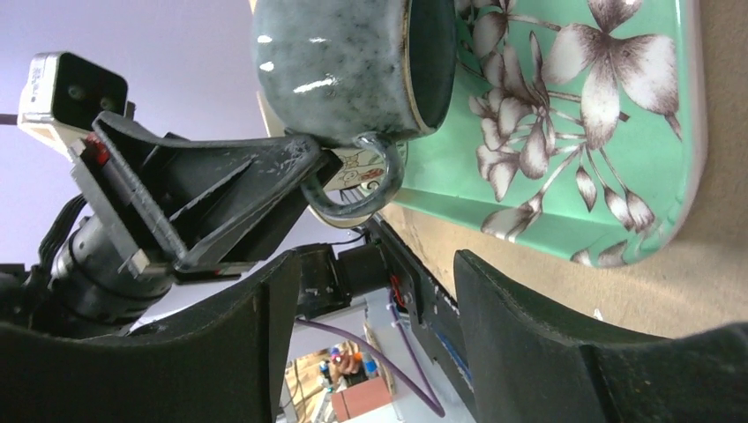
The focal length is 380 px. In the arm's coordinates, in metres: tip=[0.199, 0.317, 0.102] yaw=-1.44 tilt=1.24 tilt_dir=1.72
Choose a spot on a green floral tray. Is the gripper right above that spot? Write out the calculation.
Green floral tray: pixel (559, 163)
Going straight down, the gripper lands at: (566, 201)
Offset right in the image ≈ -0.011 m
Offset up in the image ≈ 0.013 m
Image right, in the arm's axes = (cos(yaw), sin(yaw)) = (cos(-1.44), sin(-1.44)) = (0.130, -0.991)
Image up, in the arm's axes = (-sin(yaw), cos(yaw)) = (0.991, 0.130)
Move = offset right × image right + offset up × image up = -0.011 × (0.130, -0.991) + 0.013 × (0.991, 0.130) = (0.011, 0.013) m
Goal = tip + move = (0.199, 0.317) + (0.011, 0.013) = (0.210, 0.330) m
Distance to move = √(0.011² + 0.013²) = 0.017 m
Lined up (within 0.02 m)? 0.017 < 0.02, so yes
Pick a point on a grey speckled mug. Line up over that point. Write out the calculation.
Grey speckled mug: pixel (354, 57)
Going straight down, the gripper lands at: (566, 201)
Offset right in the image ≈ -0.065 m
Offset up in the image ≈ 0.046 m
Image right, in the arm's axes = (cos(yaw), sin(yaw)) = (cos(-1.44), sin(-1.44)) = (0.130, -0.991)
Image up, in the arm's axes = (-sin(yaw), cos(yaw)) = (0.991, 0.130)
Move = offset right × image right + offset up × image up = -0.065 × (0.130, -0.991) + 0.046 × (0.991, 0.130) = (0.037, 0.070) m
Goal = tip + move = (0.199, 0.317) + (0.037, 0.070) = (0.236, 0.387) m
Distance to move = √(0.037² + 0.070²) = 0.079 m
Already lined up (within 0.02 m)? 0.079 ≥ 0.02, so no
